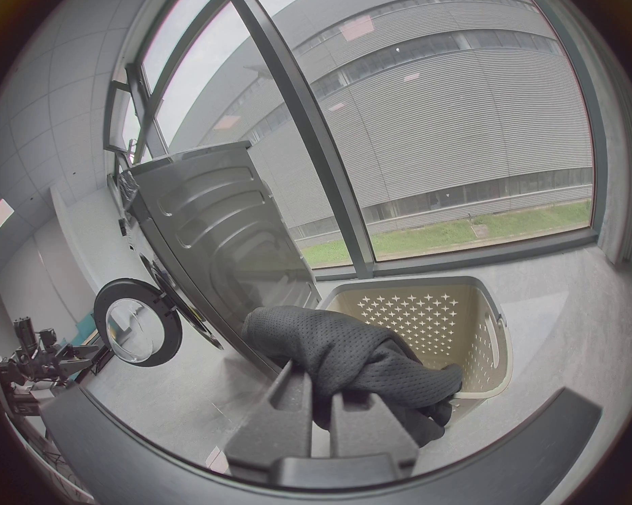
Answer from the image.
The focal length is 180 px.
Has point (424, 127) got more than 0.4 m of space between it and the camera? Yes.
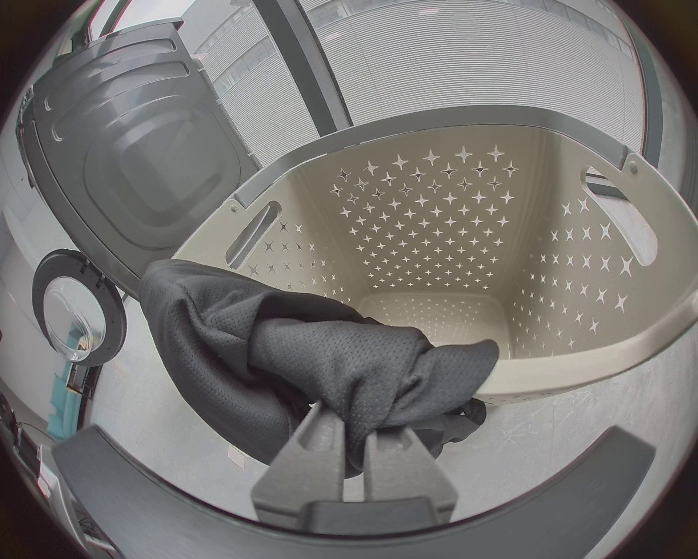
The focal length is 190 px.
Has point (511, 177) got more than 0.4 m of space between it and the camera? No.
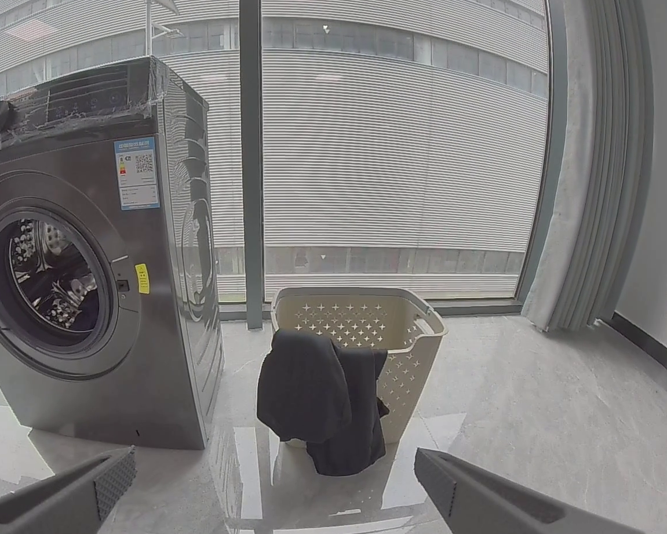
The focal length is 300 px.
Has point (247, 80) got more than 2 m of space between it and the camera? No.
